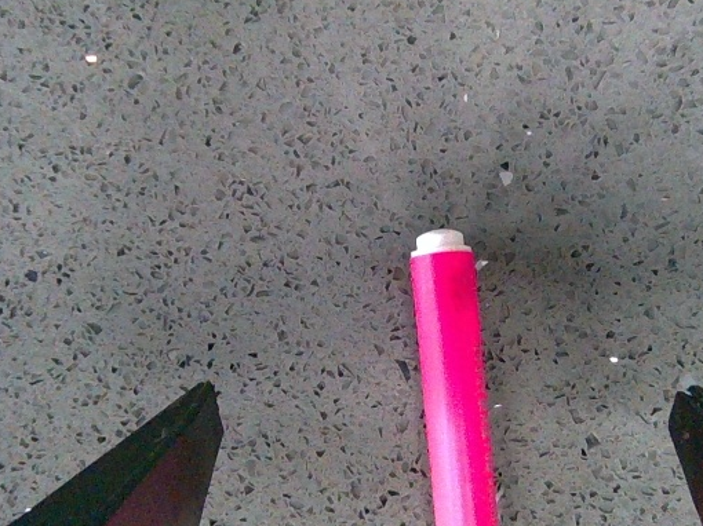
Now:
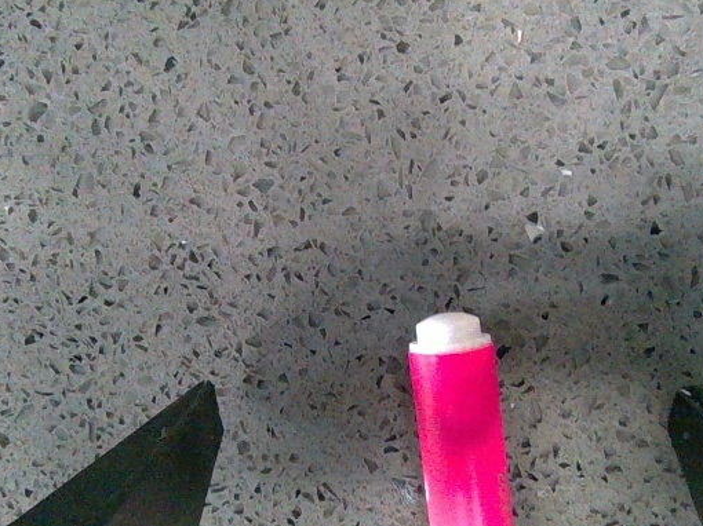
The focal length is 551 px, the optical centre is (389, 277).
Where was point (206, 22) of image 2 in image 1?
[265, 18]
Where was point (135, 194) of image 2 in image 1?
[207, 144]
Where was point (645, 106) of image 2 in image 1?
[589, 86]
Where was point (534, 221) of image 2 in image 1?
[505, 168]
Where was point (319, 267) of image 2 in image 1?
[344, 200]
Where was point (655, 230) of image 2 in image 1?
[595, 176]
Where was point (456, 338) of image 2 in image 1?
[445, 242]
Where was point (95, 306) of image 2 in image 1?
[173, 227]
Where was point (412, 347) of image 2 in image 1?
[413, 254]
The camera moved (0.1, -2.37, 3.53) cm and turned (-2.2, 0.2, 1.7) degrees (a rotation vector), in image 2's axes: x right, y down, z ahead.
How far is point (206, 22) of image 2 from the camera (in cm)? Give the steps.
Same point in image 1: (265, 18)
Lens distortion: small
With the camera's turn undone = (265, 18) rotated by (2.2, -0.2, -1.7) degrees = (252, -5)
Parallax in x = 252 - 206 = 46 px
Pixels from centre = 252 - 389 = -137 px
Depth = (focal length · move right - pixels from centre · move ahead) / parallax = (551 · 0.1 - (-137) · 3.53) / 46 = (55.1 - (-483.61)) / 46 = 538.71 / 46 = 11.7 cm
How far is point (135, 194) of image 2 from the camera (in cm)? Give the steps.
Same point in image 1: (207, 144)
Lens distortion: small
With the camera's turn undone = (207, 144) rotated by (2.2, -0.2, -1.7) degrees = (199, 127)
Parallax in y = 127 - 194 = -67 px
Pixels from centre = 127 - 277 = -150 px
Depth = (focal length · move down - pixels from centre · move ahead) / parallax = (551 · (-2.37) - (-150) · 3.53) / (-67) = (-1305.87 - (-529.5)) / (-67) = -776.37 / (-67) = 11.6 cm
